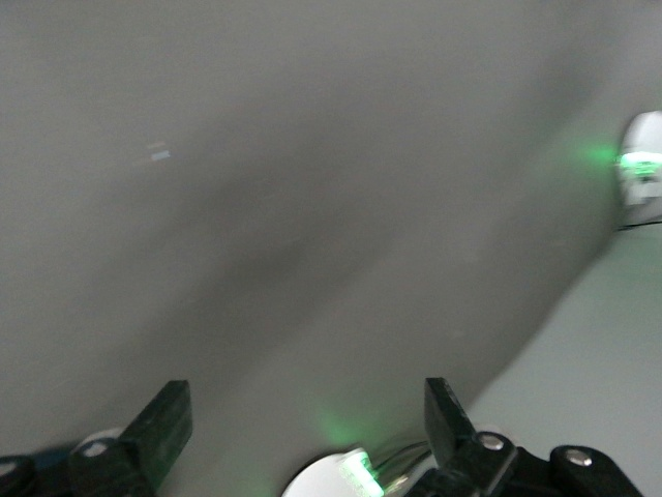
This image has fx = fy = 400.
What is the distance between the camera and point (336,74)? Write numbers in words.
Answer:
Forty-eight centimetres.
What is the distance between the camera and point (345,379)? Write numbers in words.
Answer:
Sixty-two centimetres.
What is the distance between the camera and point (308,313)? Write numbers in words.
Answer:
Fifty-five centimetres.
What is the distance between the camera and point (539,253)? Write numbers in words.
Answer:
Eighty-three centimetres.
